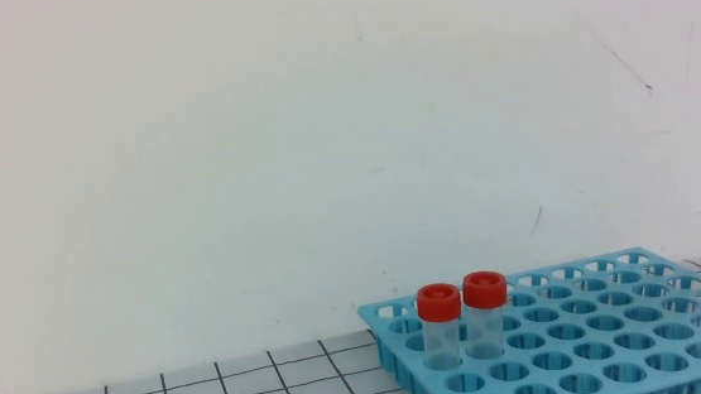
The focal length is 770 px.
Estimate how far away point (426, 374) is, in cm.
53.3
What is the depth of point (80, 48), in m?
0.567
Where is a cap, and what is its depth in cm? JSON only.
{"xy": [438, 299], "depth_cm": 51.6}
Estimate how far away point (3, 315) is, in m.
0.624
